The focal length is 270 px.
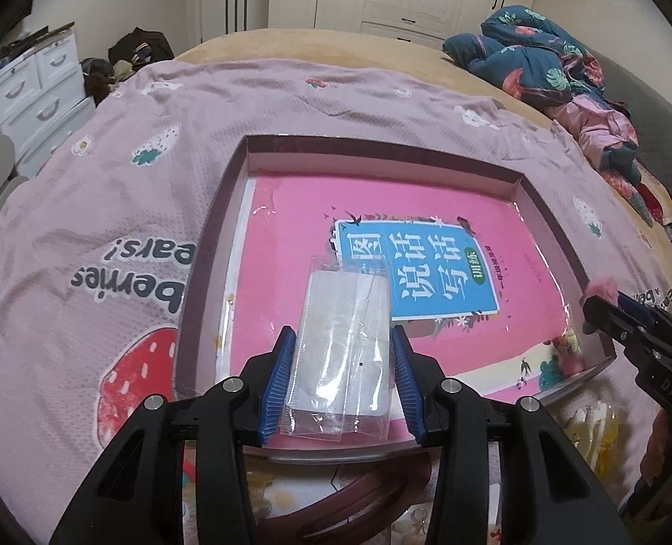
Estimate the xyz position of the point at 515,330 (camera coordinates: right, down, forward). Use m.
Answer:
(0.138, 0.045, 0.173)

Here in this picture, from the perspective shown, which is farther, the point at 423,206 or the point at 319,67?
the point at 319,67

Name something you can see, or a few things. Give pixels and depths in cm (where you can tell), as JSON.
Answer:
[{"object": "clear packet", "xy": [342, 354]}, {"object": "tray", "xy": [227, 199], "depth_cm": 17.6}]

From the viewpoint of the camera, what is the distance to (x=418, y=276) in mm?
187

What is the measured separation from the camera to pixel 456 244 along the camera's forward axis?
0.684 feet

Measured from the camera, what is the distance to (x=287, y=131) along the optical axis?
26.3 cm

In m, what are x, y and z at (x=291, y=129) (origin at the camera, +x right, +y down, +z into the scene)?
(-0.049, -0.156, 0.266)

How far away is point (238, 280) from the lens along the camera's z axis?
0.171 metres

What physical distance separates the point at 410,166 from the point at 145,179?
25.7 centimetres

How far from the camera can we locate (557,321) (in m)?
0.181

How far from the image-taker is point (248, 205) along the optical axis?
0.681 feet

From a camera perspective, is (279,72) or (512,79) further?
(512,79)

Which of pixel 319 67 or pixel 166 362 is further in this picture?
pixel 319 67

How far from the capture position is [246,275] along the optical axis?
17.3cm

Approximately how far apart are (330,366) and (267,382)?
3.1 centimetres

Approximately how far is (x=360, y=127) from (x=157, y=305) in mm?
273

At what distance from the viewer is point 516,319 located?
0.179 metres

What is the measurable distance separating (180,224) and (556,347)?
319 mm
